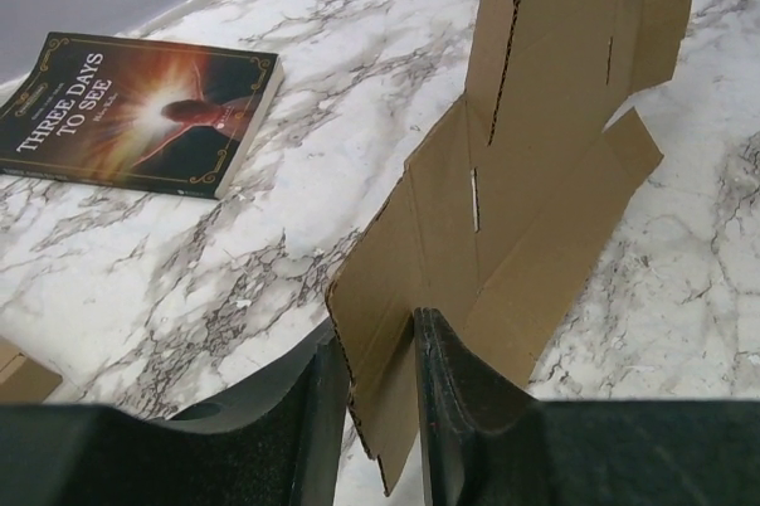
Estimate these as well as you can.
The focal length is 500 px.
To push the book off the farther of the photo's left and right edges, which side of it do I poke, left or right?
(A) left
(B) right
(A)
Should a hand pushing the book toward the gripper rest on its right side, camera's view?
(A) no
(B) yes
(A)
